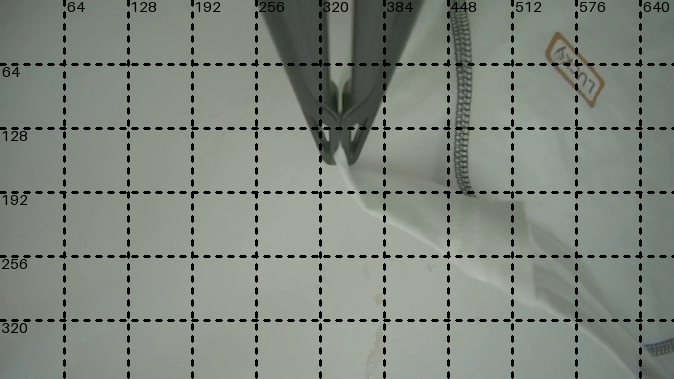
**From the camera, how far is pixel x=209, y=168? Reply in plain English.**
That's 0.376 metres.

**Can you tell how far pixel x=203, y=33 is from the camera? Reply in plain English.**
I'd say 0.394 metres.

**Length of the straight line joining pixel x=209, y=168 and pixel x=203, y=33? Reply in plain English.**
roughly 0.214 metres

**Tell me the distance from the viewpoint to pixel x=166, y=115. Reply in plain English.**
0.367 metres or so.

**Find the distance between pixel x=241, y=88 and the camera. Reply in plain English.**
Looks like 0.392 metres.

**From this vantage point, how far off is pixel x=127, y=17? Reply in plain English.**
0.373 metres from the camera.

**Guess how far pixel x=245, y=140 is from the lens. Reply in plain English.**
Close to 0.383 metres.

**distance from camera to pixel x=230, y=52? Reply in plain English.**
It's about 0.399 metres away.

